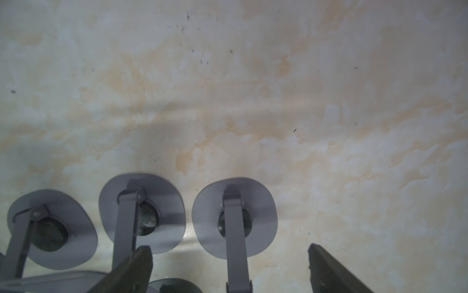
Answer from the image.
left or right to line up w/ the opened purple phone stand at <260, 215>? right
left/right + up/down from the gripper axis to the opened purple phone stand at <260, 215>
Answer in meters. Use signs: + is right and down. [0.028, 0.033]
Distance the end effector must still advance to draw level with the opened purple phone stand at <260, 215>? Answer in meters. 0.057
